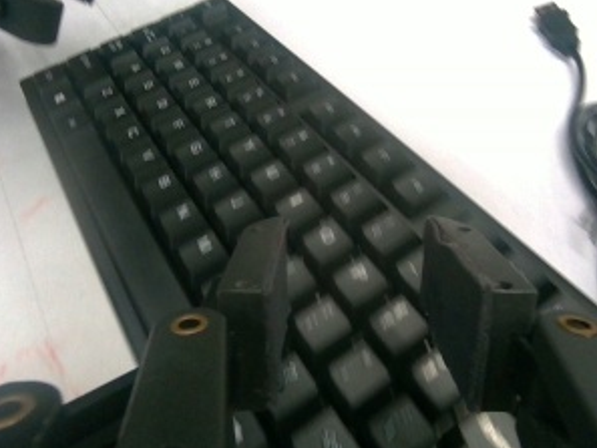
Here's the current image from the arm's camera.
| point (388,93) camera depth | 0.229 m |
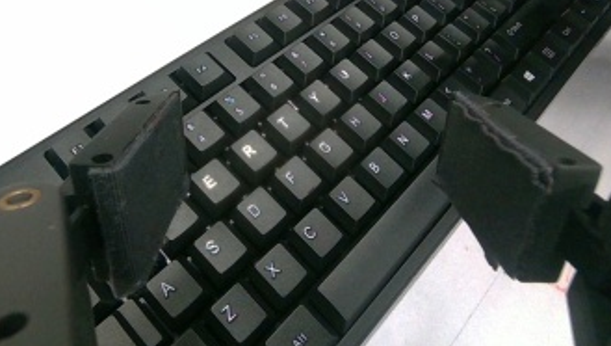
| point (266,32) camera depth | 0.183 m |
